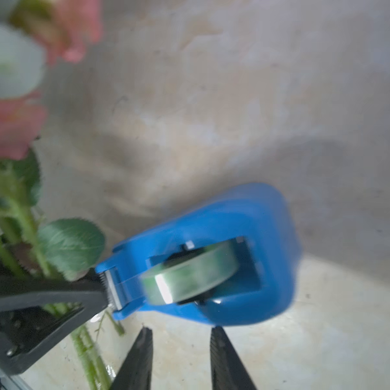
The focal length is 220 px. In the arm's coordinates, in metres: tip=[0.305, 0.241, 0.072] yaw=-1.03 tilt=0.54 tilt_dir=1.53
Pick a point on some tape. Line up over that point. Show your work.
Tape: at (192, 277)
Spot straight below the gripper: (195, 310)
Error right in the picture ≈ 0.002 m
Error up in the picture ≈ 0.021 m
Picture right, in the arm's axes = (cos(yaw), sin(yaw)) = (cos(-1.03), sin(-1.03)) = (0.515, -0.857)
Picture up, in the arm's axes = (-sin(yaw), cos(yaw)) = (0.857, 0.515)
Move = error right · picture right + error up · picture up = 0.002 · (0.515, -0.857) + 0.021 · (0.857, 0.515) = (0.019, 0.009) m
Goal = tip + move = (0.305, 0.241) + (0.019, 0.009) = (0.324, 0.250) m
Length of the move = √(0.019² + 0.009²) = 0.021 m
Already lined up (within 0.02 m)? 0.021 ≥ 0.02, so no
